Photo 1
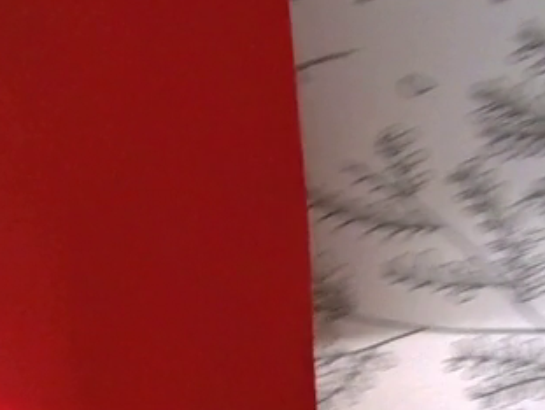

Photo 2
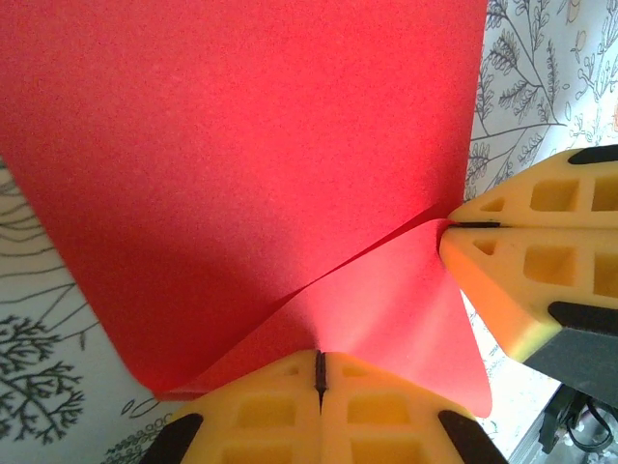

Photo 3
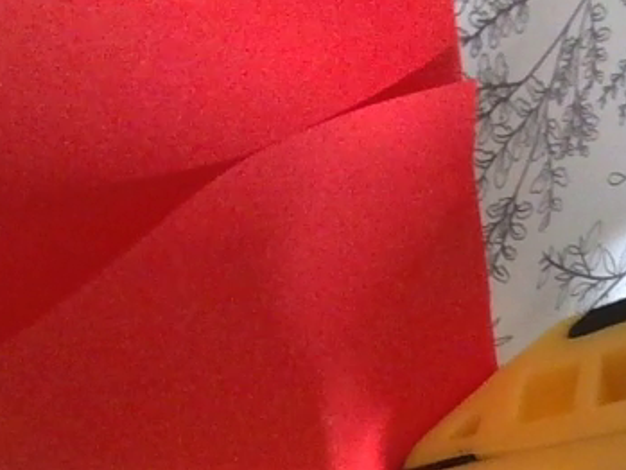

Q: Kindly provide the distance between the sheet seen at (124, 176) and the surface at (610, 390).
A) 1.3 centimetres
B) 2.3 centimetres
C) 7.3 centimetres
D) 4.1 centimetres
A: C)
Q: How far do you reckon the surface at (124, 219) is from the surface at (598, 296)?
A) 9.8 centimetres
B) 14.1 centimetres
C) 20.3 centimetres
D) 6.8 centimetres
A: A)
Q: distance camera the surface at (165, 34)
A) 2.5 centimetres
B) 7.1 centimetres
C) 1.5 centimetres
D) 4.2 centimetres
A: B)
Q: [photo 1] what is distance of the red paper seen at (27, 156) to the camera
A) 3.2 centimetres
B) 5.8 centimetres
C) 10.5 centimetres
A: C)
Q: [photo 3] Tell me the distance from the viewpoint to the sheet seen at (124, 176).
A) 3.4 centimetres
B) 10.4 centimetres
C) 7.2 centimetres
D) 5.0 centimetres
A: C)
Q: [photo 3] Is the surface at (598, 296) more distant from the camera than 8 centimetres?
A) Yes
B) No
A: A)
